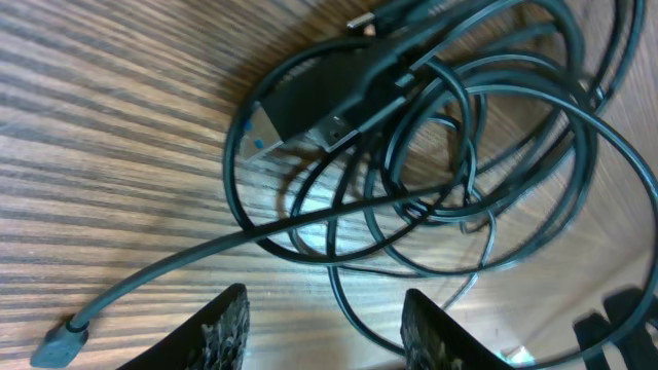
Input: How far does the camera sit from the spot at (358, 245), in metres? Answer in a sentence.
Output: Seen from the camera, the spot at (358, 245) lies at a depth of 0.165 metres.
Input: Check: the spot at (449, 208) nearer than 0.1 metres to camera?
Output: No
